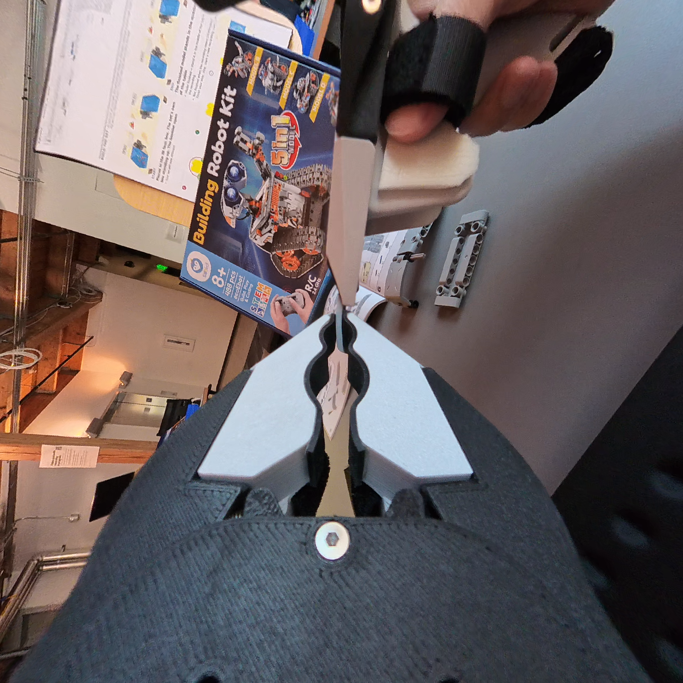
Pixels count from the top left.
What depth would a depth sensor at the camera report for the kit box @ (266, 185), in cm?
37.5 cm
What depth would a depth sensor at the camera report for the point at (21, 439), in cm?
267.3 cm
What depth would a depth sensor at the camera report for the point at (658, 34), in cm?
14.3 cm
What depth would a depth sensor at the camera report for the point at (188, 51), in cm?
43.1 cm
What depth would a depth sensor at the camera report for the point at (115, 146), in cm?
45.0 cm
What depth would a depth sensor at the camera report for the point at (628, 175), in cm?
14.1 cm
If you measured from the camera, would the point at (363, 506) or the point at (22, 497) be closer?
The point at (363, 506)
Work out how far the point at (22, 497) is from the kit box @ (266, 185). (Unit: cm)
729.7 cm
